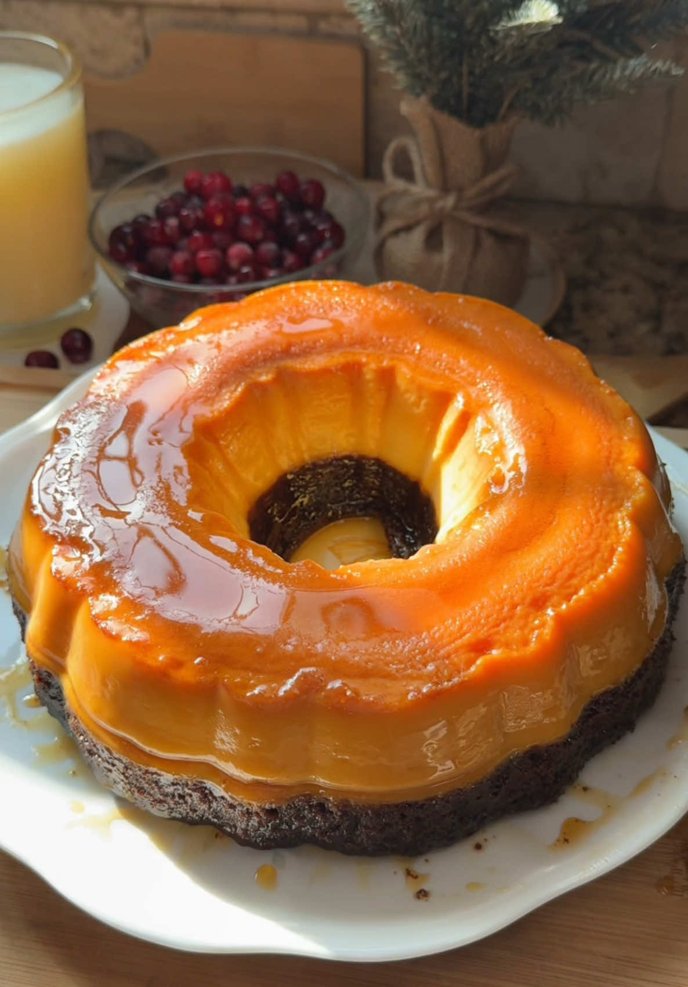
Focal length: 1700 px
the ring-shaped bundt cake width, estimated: 10.1 in
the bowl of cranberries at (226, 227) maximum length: 5.5 in
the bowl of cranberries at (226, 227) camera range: 34.1 in
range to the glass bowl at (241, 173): 36.8 in
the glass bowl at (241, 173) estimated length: 5.8 in
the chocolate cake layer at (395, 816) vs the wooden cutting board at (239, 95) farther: the wooden cutting board
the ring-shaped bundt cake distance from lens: 24.6 in
